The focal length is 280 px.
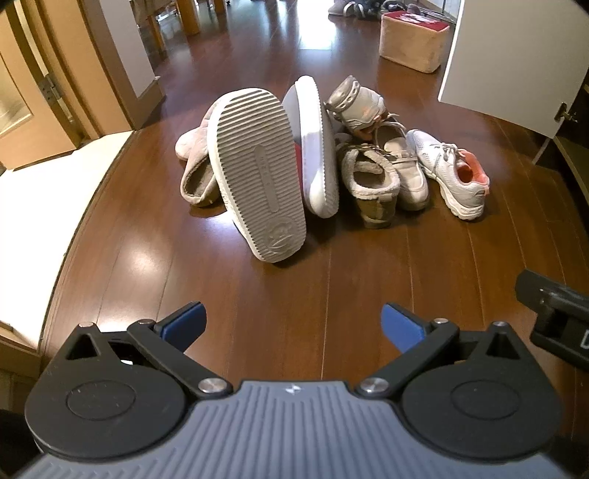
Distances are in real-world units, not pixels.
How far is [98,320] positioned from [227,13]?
1953 mm

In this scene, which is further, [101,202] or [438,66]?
[438,66]

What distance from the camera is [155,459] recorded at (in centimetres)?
3.5

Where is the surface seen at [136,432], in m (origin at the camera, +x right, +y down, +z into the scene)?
(-0.034, 0.039, 0.040)

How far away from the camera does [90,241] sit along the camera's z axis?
510 millimetres

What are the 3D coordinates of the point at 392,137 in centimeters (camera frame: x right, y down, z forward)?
(18.3, -20.9, 49.9)

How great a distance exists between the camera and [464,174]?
18.22 inches

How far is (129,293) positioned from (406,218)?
542mm

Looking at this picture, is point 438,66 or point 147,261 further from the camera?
point 438,66

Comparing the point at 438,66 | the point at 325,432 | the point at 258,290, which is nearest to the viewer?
the point at 325,432

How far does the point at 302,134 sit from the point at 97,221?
517 millimetres

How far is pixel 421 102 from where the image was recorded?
2.340 ft

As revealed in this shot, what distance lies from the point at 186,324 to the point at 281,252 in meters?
0.322

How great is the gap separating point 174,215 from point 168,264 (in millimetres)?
110

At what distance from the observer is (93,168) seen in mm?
630

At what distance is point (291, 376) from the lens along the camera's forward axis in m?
0.371

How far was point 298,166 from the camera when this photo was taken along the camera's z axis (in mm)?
417

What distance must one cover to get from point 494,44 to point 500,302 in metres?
0.521

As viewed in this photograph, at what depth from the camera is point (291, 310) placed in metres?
0.425

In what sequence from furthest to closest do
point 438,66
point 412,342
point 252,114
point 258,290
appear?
point 438,66
point 258,290
point 252,114
point 412,342

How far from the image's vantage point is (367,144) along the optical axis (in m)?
0.486

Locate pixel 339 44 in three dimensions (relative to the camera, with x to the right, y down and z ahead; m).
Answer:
(0.168, -0.844, 0.948)

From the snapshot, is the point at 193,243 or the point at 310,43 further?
the point at 310,43
